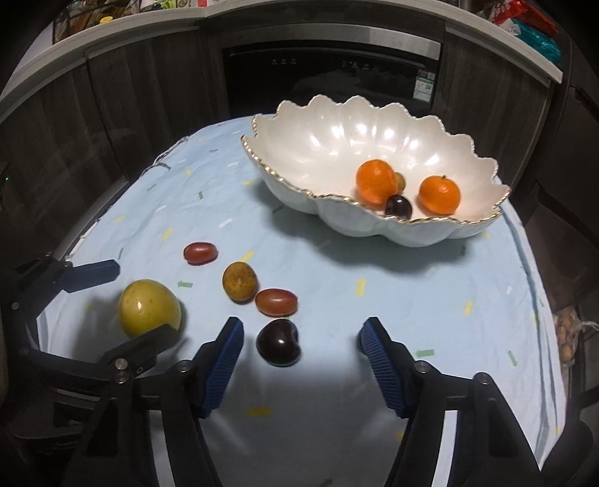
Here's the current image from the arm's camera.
Which is further into the scene, the point at 262,307 or the point at 219,429? Return JSON.
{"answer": "point at 262,307"}

Give me the direct distance from the point at 219,429 to the point at 270,147. In millimetres, please. Roughly is fine. Return JSON.
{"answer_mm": 262}

camera to the point at 493,178 distance pls
In millimetres, please. Roughly is fine. Return JSON.
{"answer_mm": 178}

